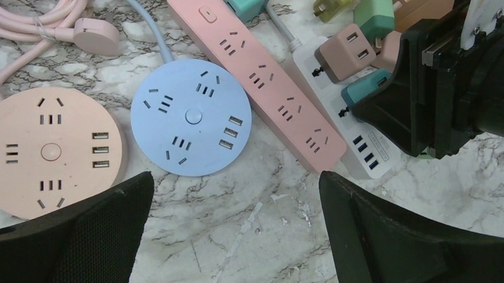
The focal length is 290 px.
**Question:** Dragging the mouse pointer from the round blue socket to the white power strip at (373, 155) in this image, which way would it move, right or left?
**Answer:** Right.

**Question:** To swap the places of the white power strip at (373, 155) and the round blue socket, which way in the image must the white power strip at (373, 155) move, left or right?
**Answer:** Left.

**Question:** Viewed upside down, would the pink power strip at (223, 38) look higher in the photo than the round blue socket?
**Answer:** No.

